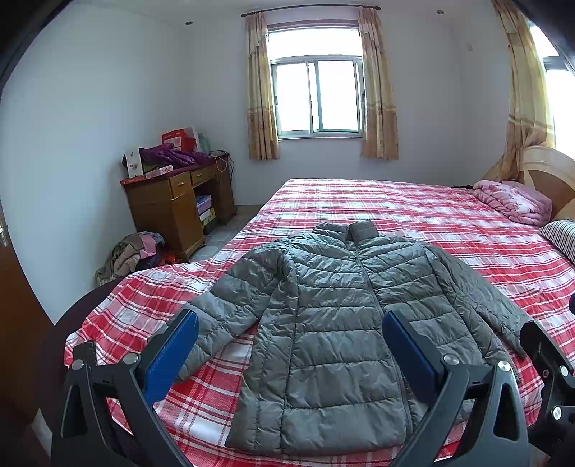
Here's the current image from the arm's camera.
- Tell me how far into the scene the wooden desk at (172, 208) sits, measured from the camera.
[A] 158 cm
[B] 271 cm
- [A]
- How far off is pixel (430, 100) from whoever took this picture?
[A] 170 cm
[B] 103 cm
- [A]
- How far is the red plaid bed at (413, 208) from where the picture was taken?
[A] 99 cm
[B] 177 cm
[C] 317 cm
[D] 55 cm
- [A]
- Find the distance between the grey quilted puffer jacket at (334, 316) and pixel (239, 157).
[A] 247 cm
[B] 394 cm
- [A]
